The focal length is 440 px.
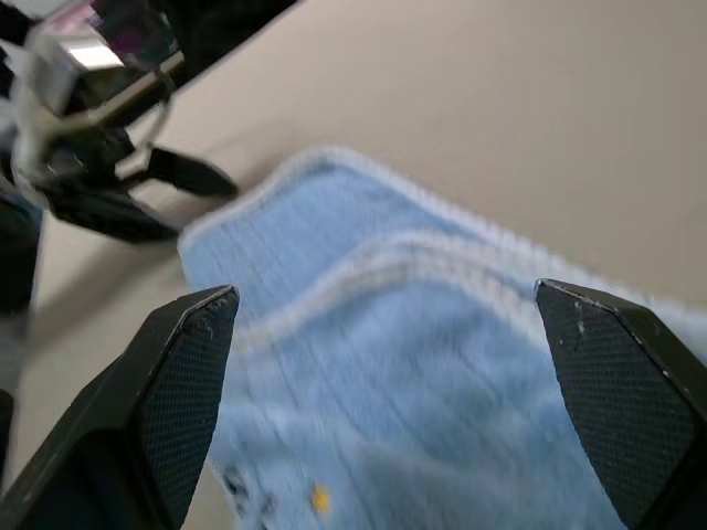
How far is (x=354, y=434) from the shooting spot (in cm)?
12.4

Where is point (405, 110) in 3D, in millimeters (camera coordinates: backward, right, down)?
(-245, 33, -87)

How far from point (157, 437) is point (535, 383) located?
9.1 cm

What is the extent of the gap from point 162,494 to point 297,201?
0.18m

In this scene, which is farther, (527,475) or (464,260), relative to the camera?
(464,260)

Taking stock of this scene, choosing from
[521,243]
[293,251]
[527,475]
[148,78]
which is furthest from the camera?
[148,78]

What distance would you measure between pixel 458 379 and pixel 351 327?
4.2 centimetres

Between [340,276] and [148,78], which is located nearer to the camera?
[340,276]

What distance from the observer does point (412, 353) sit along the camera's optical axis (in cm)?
13.3

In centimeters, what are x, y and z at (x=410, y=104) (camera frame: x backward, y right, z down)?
(-24.7, 3.5, -9.2)

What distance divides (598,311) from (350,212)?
0.13 meters

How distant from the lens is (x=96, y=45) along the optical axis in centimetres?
25.0

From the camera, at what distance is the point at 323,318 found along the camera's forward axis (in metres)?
0.16

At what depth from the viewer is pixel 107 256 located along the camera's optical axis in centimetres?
31.5

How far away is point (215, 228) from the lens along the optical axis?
0.797 ft

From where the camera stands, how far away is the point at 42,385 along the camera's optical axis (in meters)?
0.25

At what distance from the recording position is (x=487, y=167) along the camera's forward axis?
18.0cm

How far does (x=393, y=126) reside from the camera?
0.789 feet

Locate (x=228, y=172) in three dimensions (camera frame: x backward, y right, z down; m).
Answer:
(-0.314, -0.086, -0.067)

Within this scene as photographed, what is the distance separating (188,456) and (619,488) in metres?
0.07

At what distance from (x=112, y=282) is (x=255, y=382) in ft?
0.60

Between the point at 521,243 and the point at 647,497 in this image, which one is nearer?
the point at 647,497

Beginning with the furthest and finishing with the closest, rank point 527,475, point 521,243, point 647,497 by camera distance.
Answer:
1. point 521,243
2. point 527,475
3. point 647,497
